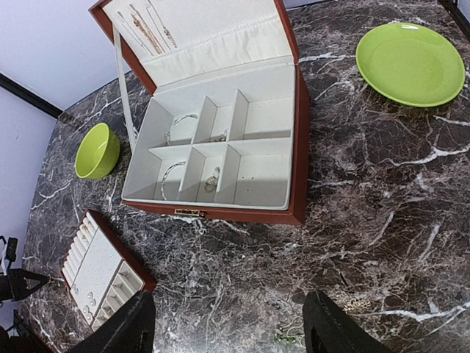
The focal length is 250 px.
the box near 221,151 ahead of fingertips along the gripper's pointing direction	0.24 m
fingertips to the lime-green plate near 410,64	0.23 m to the right / 0.11 m up / 0.22 m forward
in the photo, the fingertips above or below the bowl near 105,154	Below
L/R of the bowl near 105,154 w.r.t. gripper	Left
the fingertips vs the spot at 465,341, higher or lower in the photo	Higher
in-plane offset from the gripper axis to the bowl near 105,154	0.22 m to the left / 0.05 m down
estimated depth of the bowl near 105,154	0.40 m
